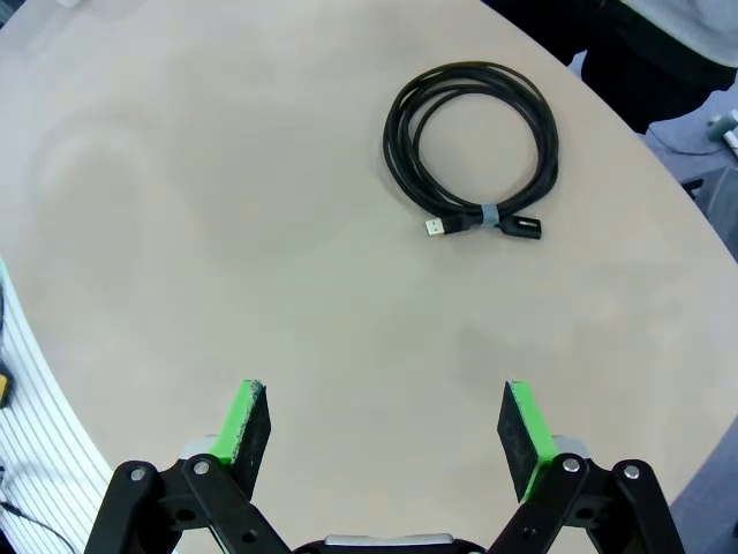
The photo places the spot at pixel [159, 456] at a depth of 33.2cm.
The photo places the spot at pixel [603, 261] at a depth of 32.0cm.
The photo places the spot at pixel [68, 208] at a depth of 37.0cm.
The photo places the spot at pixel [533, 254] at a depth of 32.6cm.
